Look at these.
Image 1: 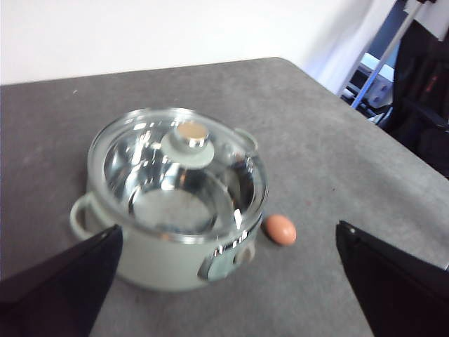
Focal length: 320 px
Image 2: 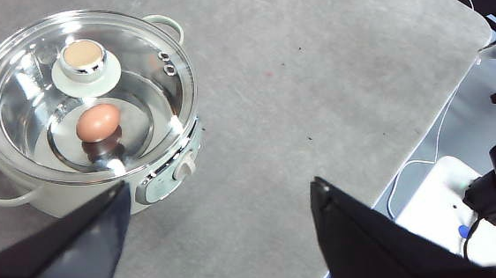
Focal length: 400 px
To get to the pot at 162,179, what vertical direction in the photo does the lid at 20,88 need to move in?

down

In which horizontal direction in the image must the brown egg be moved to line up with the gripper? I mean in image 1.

left

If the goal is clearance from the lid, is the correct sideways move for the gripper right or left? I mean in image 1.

right

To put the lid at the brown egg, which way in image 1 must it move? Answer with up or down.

down

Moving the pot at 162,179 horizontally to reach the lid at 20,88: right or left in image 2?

left

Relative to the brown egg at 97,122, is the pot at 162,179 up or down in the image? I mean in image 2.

down

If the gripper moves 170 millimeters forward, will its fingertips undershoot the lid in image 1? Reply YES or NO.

YES

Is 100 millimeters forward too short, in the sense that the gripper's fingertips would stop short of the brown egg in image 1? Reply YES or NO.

YES

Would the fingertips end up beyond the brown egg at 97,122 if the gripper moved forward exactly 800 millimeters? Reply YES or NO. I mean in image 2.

YES

